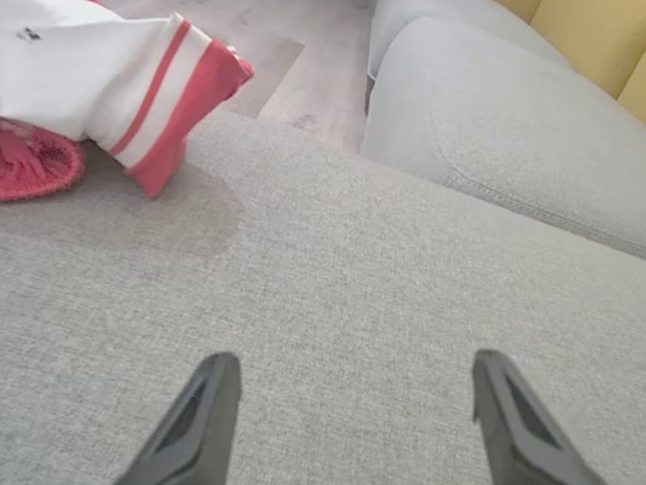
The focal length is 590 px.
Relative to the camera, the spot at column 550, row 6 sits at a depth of 246.2 cm.
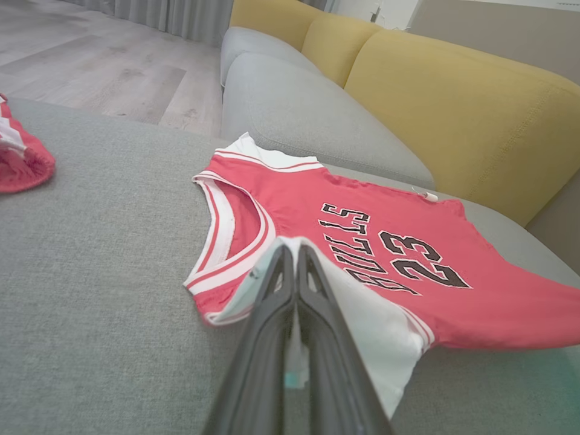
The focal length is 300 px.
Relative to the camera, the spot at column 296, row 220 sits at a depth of 32.3 cm.
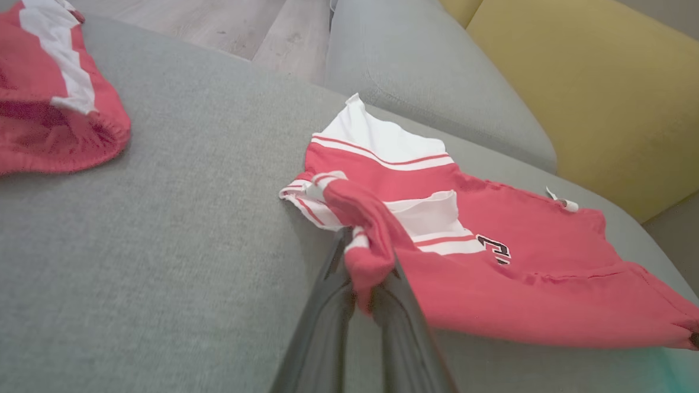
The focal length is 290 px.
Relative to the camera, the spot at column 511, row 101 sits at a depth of 75.9 cm.
